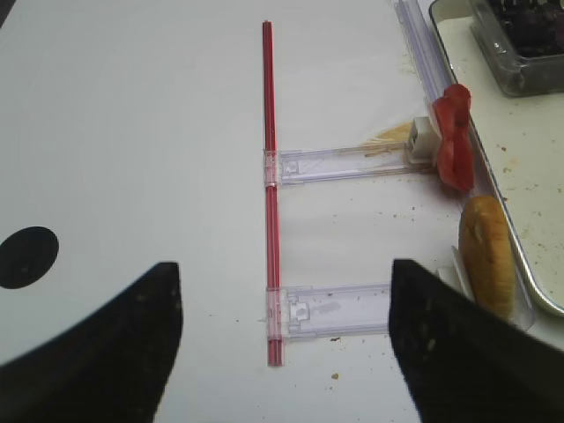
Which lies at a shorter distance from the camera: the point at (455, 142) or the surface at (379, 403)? the surface at (379, 403)
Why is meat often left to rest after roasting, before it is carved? Resting helps the meat hold on to more of its juices when it is cut.
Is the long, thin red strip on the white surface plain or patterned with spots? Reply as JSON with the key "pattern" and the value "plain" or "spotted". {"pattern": "plain"}
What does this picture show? A white surface holds a long red strip, clear rails, a red piece and a rounded orange-brown piece, with part of a tray-like object at the right and dark gripper tips at the bottom.
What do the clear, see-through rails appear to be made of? They appear to be made of transparent plastic.
